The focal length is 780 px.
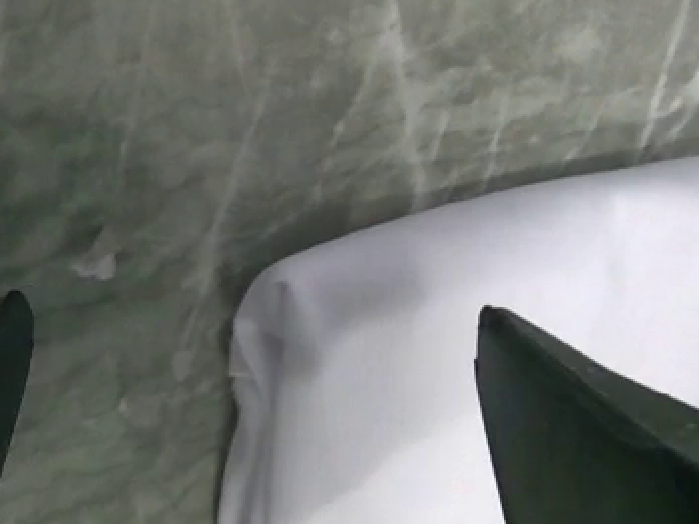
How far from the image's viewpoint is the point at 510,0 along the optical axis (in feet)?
0.705

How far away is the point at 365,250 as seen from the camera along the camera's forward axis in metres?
0.177

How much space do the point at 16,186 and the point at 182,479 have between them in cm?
8.9

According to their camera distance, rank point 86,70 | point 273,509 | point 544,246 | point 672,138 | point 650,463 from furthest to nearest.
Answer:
1. point 672,138
2. point 544,246
3. point 273,509
4. point 86,70
5. point 650,463

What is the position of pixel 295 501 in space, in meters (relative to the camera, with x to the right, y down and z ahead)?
(-0.012, 0.053, 0.177)

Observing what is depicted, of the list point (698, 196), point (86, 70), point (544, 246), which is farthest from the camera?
point (698, 196)

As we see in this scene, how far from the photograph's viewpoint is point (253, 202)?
18.2cm

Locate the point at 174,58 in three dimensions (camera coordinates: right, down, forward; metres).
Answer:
(-0.036, -0.042, 0.157)

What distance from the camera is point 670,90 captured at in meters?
0.281

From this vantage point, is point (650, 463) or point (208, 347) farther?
point (208, 347)

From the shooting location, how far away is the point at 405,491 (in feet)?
0.661

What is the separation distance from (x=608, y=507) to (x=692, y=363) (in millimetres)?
198

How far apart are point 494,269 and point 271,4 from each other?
0.086 meters

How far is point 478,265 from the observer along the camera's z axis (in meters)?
0.198

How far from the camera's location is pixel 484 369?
14.7 centimetres

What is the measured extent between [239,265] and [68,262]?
0.043 meters

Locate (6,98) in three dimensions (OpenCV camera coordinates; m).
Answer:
(-0.064, -0.030, 0.139)

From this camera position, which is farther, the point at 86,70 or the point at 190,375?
the point at 190,375

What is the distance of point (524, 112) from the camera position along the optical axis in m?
0.234

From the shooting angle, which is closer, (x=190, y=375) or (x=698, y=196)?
(x=190, y=375)

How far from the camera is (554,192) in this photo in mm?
222

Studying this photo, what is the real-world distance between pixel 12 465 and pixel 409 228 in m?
0.105

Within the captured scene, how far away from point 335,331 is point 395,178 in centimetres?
5.6
